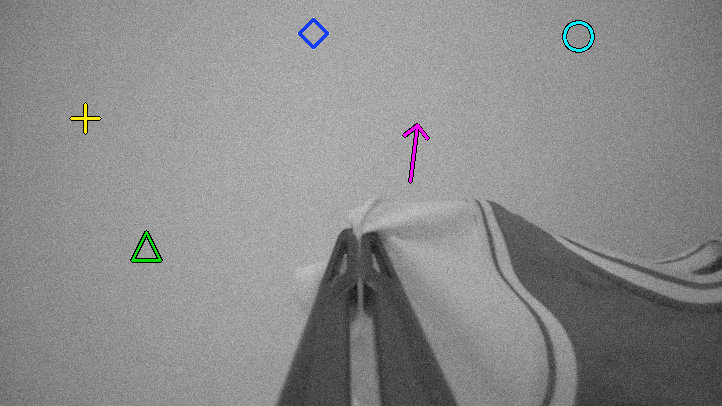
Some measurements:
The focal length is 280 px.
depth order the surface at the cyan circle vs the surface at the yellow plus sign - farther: the surface at the cyan circle
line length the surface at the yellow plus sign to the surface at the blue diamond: 10.7 inches
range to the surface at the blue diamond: 12.6 inches
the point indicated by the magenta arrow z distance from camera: 13.7 inches
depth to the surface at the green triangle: 12.2 inches
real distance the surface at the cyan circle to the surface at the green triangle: 23.5 inches
